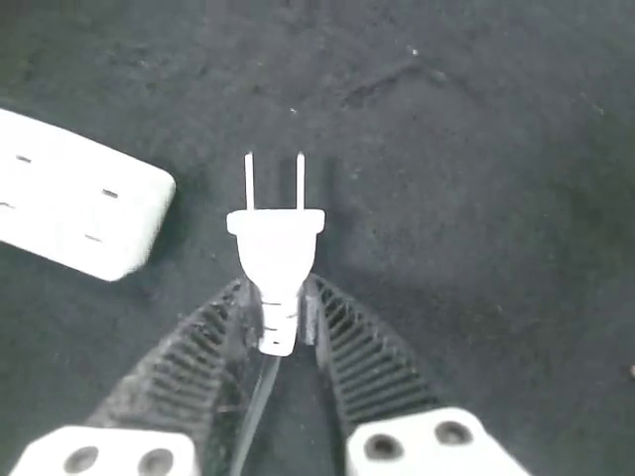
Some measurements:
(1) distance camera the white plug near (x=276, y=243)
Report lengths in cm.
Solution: about 11.3 centimetres
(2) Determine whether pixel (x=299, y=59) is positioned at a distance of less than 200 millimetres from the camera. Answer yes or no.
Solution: yes
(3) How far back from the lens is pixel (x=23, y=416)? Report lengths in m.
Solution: about 0.134 metres
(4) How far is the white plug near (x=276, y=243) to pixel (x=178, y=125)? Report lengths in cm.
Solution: about 4.4 centimetres
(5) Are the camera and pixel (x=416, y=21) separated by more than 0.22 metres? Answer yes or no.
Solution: no
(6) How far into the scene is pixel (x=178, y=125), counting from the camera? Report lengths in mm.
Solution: about 125 millimetres
